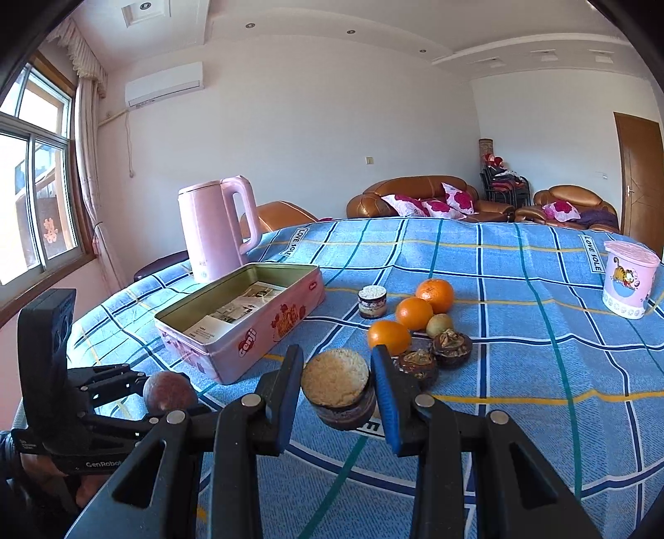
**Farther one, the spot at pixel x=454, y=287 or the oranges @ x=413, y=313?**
the spot at pixel x=454, y=287

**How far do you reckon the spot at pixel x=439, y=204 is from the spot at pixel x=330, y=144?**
1.33 meters

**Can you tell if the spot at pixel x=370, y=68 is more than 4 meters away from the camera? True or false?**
false

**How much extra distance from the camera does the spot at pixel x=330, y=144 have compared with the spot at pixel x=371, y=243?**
1.95 meters

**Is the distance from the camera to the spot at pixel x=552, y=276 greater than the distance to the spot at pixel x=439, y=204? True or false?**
false

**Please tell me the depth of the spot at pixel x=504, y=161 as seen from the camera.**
3.18 meters

